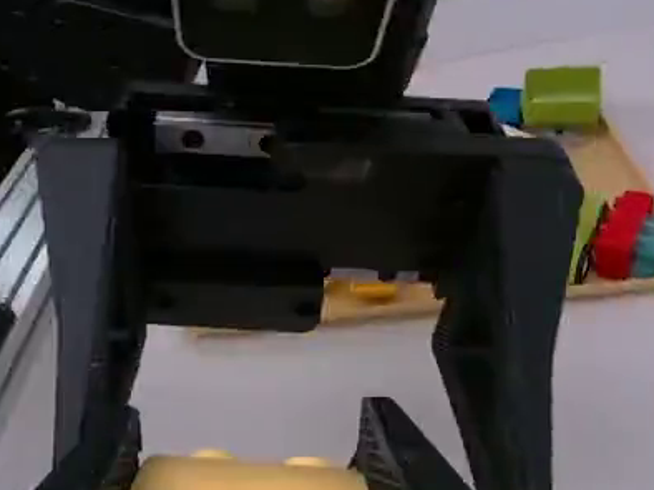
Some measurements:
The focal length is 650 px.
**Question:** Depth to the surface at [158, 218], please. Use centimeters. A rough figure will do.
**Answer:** 17

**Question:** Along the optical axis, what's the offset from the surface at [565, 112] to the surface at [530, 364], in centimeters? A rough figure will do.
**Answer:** -46

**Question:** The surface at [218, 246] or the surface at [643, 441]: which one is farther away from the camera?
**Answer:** surface at [643, 441]

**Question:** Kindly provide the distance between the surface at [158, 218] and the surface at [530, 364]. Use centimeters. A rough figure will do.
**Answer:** 10

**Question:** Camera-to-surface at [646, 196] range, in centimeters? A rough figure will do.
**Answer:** 49

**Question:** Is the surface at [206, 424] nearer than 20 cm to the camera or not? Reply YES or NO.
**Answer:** NO

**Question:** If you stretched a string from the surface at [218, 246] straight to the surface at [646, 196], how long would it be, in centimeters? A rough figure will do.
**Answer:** 41

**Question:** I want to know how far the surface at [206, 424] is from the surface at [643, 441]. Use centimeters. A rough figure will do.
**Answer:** 27

